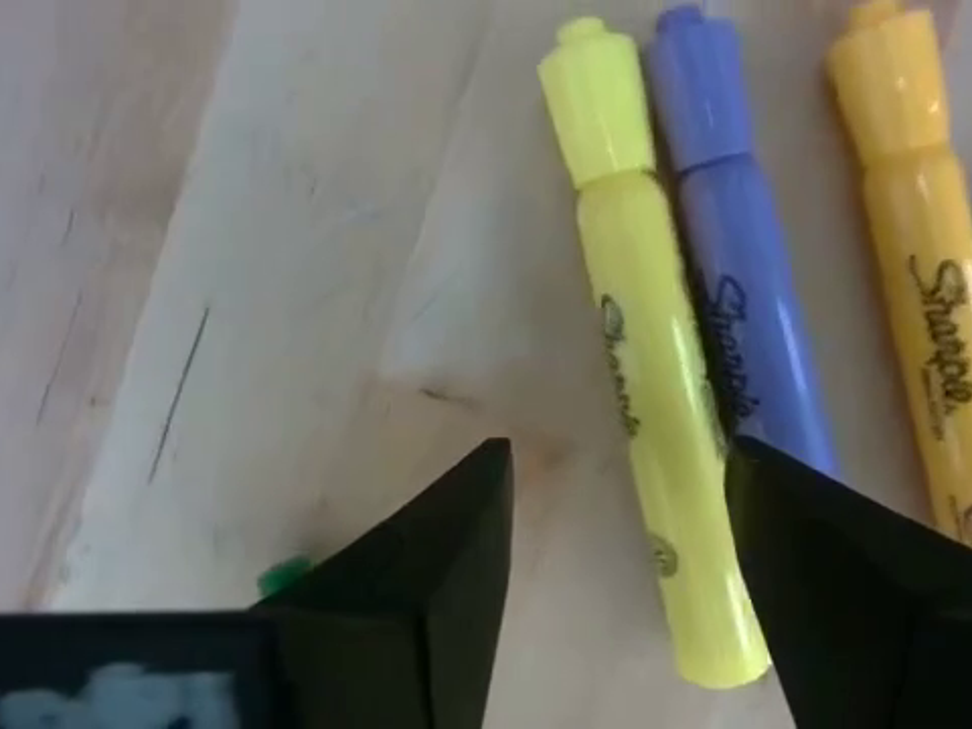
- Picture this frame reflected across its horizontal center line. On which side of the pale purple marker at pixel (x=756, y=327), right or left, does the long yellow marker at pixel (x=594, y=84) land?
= left
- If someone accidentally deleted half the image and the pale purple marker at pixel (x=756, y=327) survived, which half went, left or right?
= left
